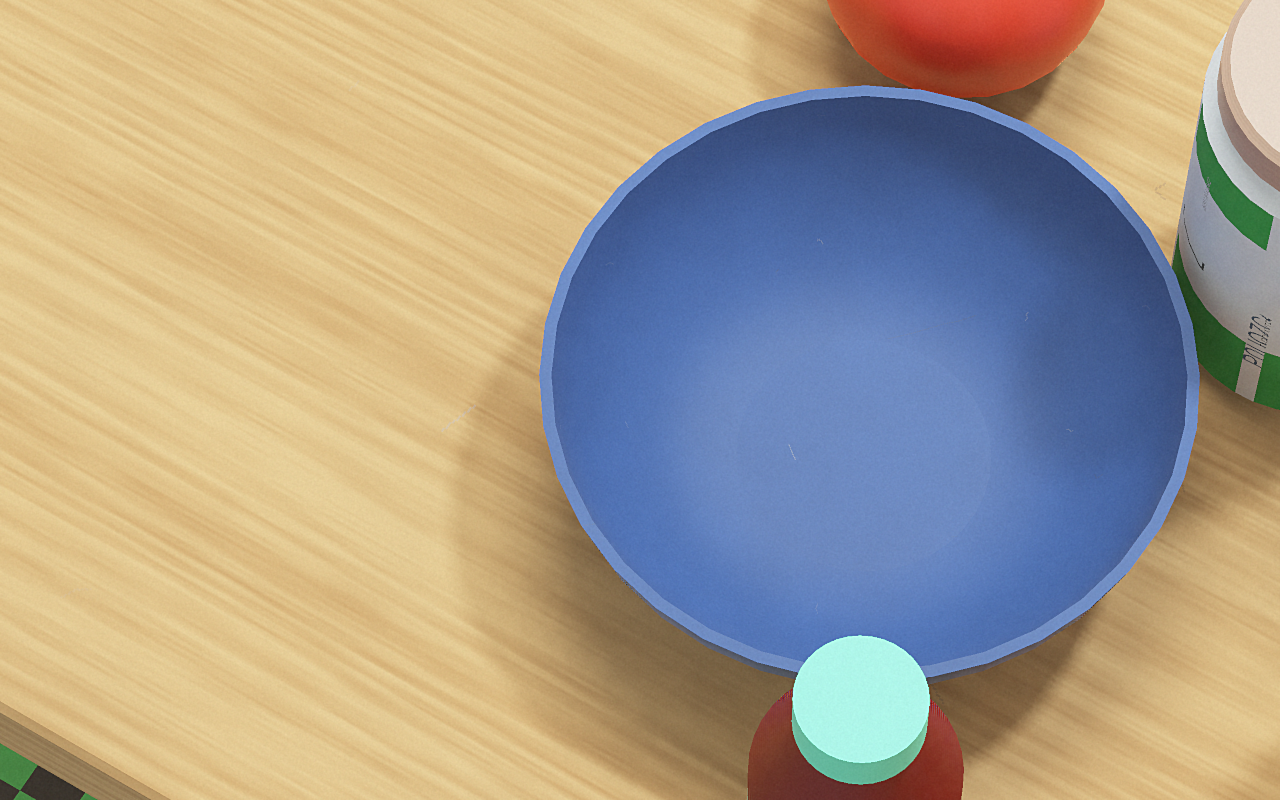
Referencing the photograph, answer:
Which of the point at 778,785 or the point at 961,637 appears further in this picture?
the point at 961,637

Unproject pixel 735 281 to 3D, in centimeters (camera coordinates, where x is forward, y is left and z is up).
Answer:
(130.2, -2.4, 3.0)

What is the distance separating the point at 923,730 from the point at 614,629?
17.4 cm

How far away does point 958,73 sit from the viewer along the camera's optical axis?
129.8 cm

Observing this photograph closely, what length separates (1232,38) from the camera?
47.41 inches

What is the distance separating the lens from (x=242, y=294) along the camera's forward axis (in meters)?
1.316

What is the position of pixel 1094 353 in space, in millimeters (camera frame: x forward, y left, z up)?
(1285, -115, 12)

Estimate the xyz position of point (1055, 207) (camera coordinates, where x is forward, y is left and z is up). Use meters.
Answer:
(1.285, -0.105, 0.049)

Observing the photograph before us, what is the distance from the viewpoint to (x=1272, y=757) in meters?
1.258

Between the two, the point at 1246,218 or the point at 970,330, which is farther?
the point at 970,330

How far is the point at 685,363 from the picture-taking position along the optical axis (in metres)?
1.295

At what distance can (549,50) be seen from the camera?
1.346 metres

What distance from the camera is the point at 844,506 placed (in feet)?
4.213

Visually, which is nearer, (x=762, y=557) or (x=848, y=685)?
(x=848, y=685)

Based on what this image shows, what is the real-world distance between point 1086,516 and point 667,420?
10.9 cm

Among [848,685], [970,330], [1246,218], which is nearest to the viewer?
[848,685]

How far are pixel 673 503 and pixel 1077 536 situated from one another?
0.101 metres

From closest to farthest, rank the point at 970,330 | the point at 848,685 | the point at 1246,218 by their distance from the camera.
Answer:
the point at 848,685
the point at 1246,218
the point at 970,330

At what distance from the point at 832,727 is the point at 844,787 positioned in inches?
0.77

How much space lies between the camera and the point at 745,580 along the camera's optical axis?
1.272m

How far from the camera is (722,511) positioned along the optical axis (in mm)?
1283

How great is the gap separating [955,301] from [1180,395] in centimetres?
7.8

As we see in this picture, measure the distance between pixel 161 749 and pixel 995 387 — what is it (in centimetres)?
23.0
